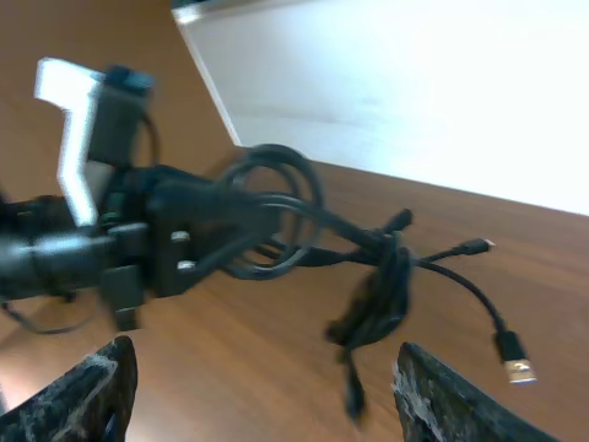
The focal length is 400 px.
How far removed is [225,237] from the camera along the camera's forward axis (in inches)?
9.53

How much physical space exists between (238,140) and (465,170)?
2.182ft

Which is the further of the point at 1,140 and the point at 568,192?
the point at 1,140

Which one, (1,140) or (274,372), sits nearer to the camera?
(274,372)

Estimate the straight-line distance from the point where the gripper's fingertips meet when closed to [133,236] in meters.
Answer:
0.13

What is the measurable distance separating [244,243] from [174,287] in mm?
49

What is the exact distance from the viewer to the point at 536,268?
58.5cm

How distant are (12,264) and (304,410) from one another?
434mm

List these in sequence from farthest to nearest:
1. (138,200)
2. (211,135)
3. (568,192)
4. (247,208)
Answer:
(211,135), (568,192), (247,208), (138,200)

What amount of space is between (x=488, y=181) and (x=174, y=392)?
62.3 centimetres

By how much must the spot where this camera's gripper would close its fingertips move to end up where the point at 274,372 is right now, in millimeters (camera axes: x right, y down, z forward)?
(-24, 188, 490)

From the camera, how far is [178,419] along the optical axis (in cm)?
57.3

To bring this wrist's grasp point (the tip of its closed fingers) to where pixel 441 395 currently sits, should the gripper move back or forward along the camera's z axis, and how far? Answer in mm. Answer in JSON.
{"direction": "back", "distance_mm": 21}

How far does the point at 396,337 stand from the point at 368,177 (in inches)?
15.56

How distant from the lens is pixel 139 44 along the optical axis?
885 millimetres

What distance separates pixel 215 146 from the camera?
1129 mm

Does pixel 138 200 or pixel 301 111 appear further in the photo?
pixel 301 111

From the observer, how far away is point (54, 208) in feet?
0.68

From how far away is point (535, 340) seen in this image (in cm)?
51.1

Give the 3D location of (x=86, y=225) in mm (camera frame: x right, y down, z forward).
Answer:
(-108, 2, 199)

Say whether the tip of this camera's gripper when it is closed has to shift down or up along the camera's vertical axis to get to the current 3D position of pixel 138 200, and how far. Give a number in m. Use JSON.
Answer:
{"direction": "up", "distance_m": 0.045}

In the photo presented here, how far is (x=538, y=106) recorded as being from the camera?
56.4 cm

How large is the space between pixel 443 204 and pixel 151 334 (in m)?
0.58

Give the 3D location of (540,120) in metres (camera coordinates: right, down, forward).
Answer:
(0.343, -0.140, 0.576)

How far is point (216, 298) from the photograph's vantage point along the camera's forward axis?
73.6cm

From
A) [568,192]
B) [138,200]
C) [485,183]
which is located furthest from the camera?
[485,183]

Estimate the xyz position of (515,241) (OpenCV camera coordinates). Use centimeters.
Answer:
(33.8, 3.1, 63.0)
